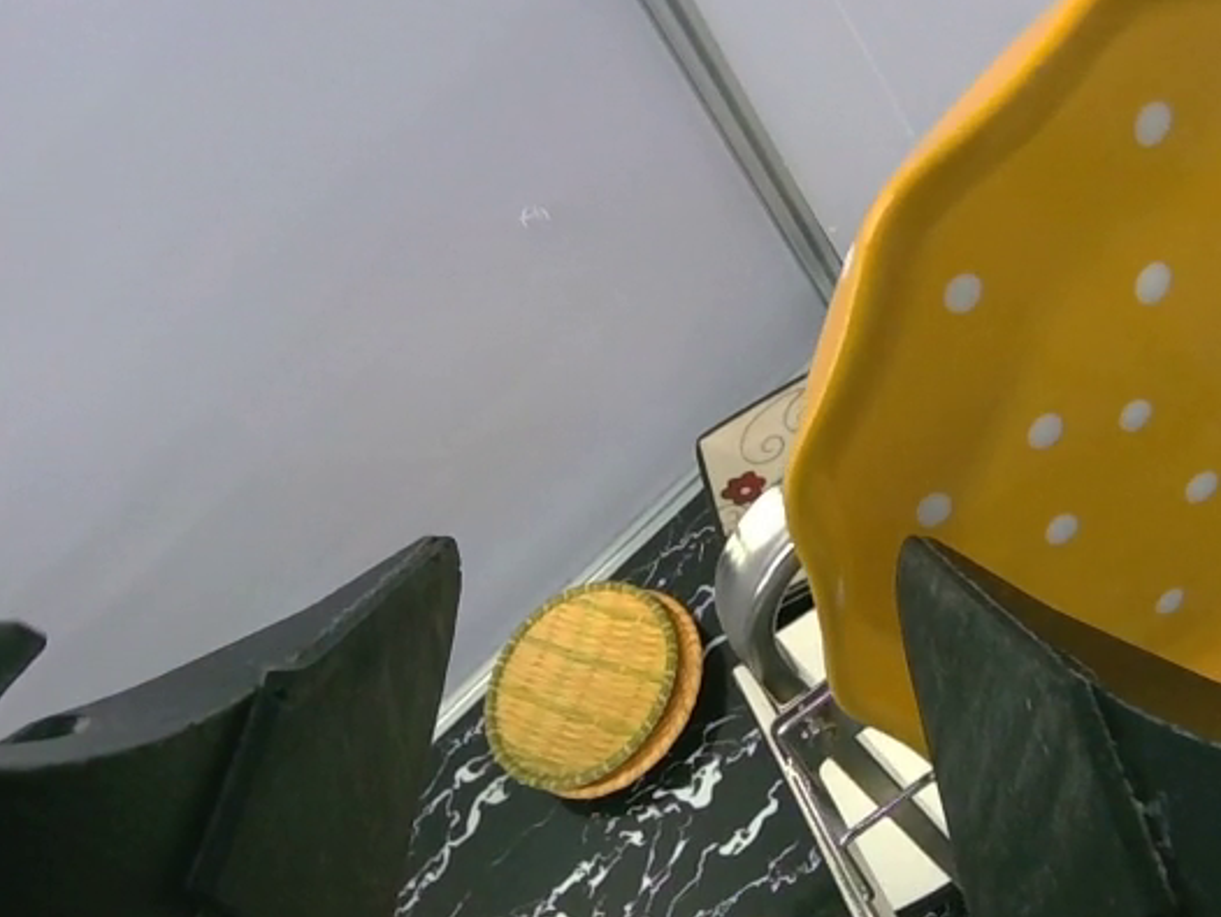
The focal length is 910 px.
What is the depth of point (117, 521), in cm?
71.0
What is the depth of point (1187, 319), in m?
0.167
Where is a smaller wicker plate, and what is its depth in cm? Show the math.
Pixel: (588, 672)
Edge pixels: (512, 777), (649, 595)
Span in the image = √((649 - 512)² + (777 - 595)²) = 228 px
Actual span ≈ 17.9 cm
Distance from the camera = focal length × actual span / span in the image = 910 × 17.9 / 228 = 71.4 cm
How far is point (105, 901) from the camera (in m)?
0.060
